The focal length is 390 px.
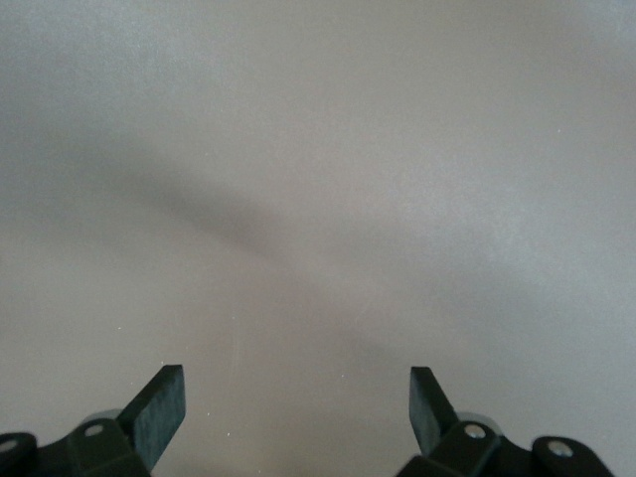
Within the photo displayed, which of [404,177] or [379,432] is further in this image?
[379,432]

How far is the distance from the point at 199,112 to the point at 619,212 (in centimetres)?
32.4

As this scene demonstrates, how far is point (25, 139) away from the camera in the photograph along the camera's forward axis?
25.8cm

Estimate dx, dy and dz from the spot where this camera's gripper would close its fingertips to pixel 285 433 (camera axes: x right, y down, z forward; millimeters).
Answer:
(-20, 101, 164)

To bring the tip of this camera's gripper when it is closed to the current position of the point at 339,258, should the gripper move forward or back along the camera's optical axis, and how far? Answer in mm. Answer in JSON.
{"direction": "forward", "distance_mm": 128}

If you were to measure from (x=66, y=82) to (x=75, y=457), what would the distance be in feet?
0.809

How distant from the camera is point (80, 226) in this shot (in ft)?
0.900

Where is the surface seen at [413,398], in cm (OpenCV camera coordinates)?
(3.5, 5.9, 14.4)

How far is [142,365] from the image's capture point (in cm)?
30.4

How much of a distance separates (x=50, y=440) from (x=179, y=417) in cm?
25.5

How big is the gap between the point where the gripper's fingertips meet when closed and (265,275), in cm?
13.7

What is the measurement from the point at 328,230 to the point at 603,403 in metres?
0.297

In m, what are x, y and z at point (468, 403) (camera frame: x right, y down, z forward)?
(0.128, 0.140, 0.333)

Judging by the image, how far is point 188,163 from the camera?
0.269 m

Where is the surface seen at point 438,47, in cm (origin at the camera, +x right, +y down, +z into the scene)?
(8.0, -13.3, 26.0)

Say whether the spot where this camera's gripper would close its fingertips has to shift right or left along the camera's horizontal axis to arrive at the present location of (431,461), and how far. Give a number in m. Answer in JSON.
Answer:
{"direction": "right", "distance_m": 0.036}

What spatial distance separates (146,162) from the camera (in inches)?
10.50

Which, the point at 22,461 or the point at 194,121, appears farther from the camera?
the point at 194,121

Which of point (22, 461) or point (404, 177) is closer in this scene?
point (22, 461)

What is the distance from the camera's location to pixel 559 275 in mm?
308

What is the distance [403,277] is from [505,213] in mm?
91

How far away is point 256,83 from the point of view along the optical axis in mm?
259

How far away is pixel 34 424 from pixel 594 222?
47.6 centimetres

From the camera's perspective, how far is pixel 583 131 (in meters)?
0.280

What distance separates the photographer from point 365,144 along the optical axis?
0.273 m

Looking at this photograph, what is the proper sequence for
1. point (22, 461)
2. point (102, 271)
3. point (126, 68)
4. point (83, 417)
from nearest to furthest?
1. point (22, 461)
2. point (126, 68)
3. point (102, 271)
4. point (83, 417)

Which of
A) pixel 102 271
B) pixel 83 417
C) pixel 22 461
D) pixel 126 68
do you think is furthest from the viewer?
pixel 83 417
